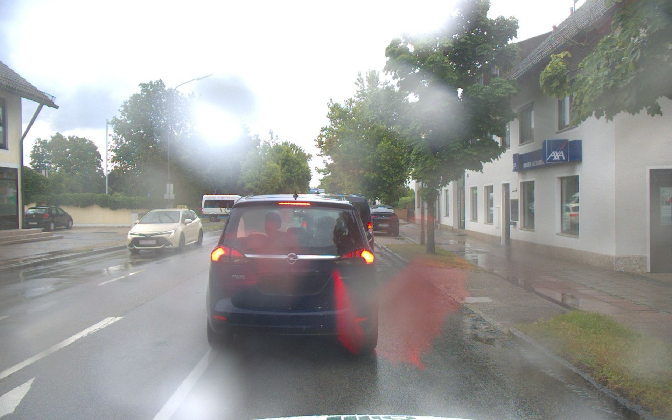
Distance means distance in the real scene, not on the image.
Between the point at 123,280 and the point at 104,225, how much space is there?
93.5ft

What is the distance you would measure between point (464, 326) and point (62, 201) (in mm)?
36658

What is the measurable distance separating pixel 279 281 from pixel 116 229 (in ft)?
110

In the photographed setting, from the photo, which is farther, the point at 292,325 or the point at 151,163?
the point at 151,163

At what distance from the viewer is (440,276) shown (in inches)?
496

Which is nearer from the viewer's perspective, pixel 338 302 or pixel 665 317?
pixel 338 302

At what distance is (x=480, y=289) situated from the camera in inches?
420

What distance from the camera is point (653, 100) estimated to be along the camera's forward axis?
17.9 feet

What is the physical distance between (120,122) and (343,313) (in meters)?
45.1

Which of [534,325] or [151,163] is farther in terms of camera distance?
[151,163]

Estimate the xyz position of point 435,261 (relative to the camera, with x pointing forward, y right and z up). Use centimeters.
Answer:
(1539, 255, -143)

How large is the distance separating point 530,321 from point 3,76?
25232mm

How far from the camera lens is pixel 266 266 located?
209 inches

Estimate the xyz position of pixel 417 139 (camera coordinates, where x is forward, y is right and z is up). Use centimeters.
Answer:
(1647, 221, 186)

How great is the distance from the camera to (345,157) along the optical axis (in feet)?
138

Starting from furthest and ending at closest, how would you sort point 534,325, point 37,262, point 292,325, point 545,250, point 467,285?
point 545,250
point 37,262
point 467,285
point 534,325
point 292,325

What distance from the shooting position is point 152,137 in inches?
1763

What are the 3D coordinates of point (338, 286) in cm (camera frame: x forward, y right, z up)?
(536, -3, -72)

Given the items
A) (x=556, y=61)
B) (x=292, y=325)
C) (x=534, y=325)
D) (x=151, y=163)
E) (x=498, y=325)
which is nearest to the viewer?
(x=292, y=325)

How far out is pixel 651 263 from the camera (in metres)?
13.2

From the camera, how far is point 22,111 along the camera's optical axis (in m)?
26.3

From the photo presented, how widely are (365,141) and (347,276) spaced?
4031 cm

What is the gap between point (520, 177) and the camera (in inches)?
805
